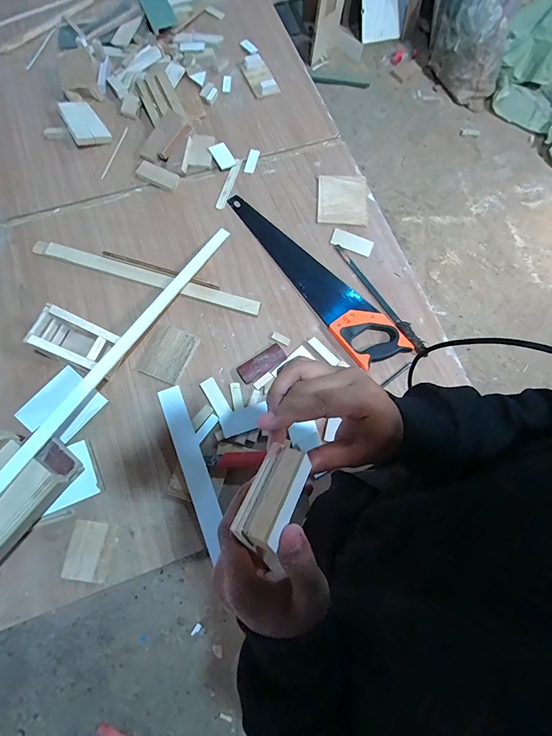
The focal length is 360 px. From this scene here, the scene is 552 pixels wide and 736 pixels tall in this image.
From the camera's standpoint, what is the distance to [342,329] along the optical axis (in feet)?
2.431

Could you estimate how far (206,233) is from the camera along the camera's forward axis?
81.7 cm

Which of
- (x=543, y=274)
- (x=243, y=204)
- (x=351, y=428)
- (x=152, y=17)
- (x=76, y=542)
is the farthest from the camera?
(x=543, y=274)

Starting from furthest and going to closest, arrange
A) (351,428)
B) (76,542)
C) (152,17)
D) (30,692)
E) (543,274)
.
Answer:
(543,274) > (30,692) > (152,17) > (76,542) > (351,428)

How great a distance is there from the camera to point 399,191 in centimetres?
182.1

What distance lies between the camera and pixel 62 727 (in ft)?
3.704

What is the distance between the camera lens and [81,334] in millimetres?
721

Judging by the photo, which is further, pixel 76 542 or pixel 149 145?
pixel 149 145

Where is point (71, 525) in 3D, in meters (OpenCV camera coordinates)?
(-0.361, 0.279, 0.632)

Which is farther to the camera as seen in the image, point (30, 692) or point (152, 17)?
point (30, 692)

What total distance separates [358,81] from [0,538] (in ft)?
8.638

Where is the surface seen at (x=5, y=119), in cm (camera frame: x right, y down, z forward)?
(-67.2, -61.6, 88.7)

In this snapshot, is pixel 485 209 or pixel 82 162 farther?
pixel 485 209

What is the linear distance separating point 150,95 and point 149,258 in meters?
0.456

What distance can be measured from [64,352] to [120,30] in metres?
0.944

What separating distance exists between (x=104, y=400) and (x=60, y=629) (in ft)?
3.459

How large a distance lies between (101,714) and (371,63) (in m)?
3.290

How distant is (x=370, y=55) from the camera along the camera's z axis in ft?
7.023

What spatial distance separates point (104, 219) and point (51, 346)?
1.196 feet

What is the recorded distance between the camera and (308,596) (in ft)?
0.765

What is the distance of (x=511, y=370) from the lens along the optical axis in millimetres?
1577

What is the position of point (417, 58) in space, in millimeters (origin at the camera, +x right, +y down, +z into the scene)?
(823, -1798, 2077)

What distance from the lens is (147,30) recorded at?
0.982 meters
